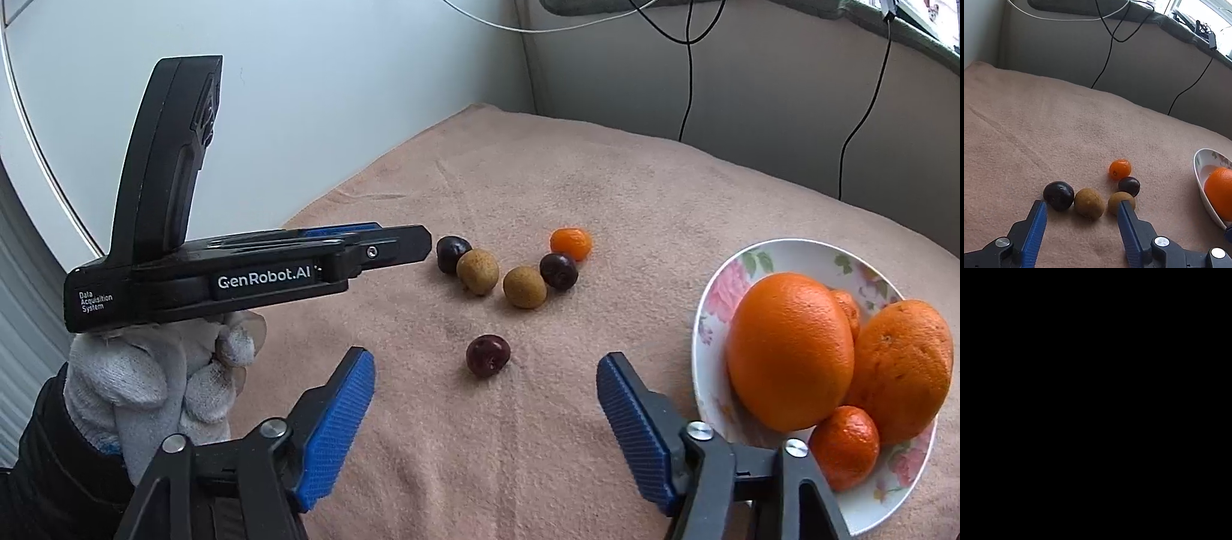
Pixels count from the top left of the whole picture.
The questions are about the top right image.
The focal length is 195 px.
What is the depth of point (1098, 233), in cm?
16.8
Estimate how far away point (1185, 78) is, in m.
0.455
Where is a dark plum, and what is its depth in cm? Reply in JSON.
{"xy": [1058, 196], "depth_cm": 16.7}
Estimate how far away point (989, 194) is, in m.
0.160
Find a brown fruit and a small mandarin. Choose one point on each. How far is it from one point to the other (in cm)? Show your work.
Brown fruit: pixel (1089, 203), depth ≈ 16.7 cm
Small mandarin: pixel (1120, 169), depth ≈ 21.3 cm
Gap in the image plane ≈ 4.5 cm
Depth gap = 21.3 − 16.7 = 4.6 cm
Straight-line distance = √(gap in the image plane² + depth gap²) = √(4.5² + 4.6²) = 6.4 cm
